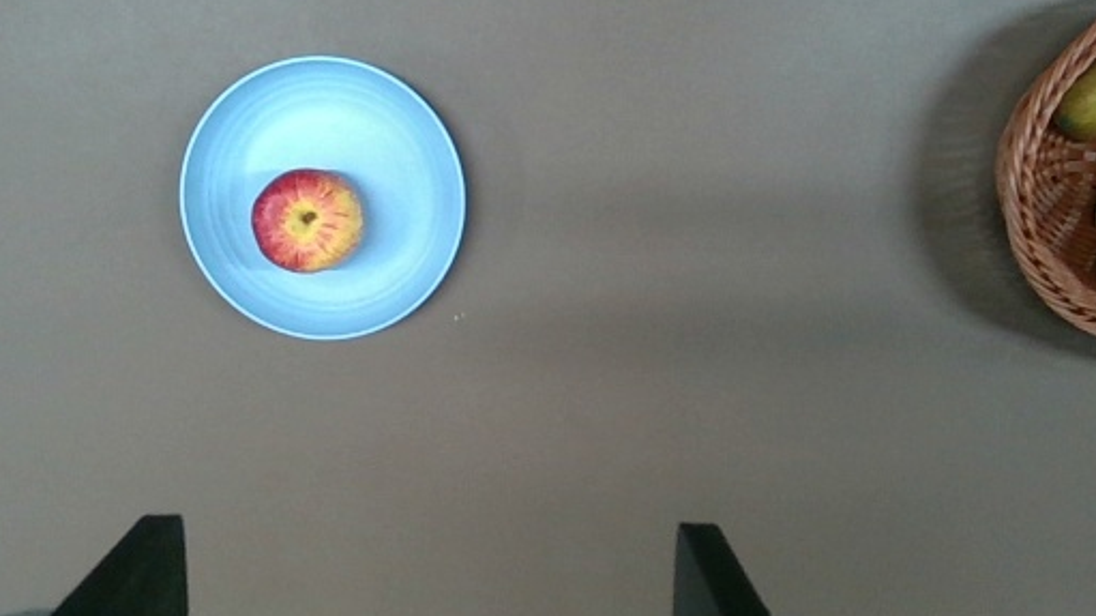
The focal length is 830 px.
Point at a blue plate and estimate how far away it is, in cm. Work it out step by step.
Position in the image: (303, 112)
Edges: (181, 197), (464, 197)
Span in the image = 464 - 181 = 283 px
Actual span: about 19.9 cm
Depth = focal length * actual span / span in the image = 830 * 19.9 / 283 = 58.4 cm
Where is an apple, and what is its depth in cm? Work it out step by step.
Position in the image: (309, 213)
Edges: (252, 220), (363, 220)
Span in the image = 363 - 252 = 111 px
Actual span: about 7.3 cm
Depth = focal length * actual span / span in the image = 830 * 7.3 / 111 = 54.6 cm
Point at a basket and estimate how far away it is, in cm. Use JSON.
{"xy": [1052, 177], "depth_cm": 59.7}
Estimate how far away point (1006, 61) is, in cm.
59.6
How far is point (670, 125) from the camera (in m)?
0.601
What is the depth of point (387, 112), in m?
0.587
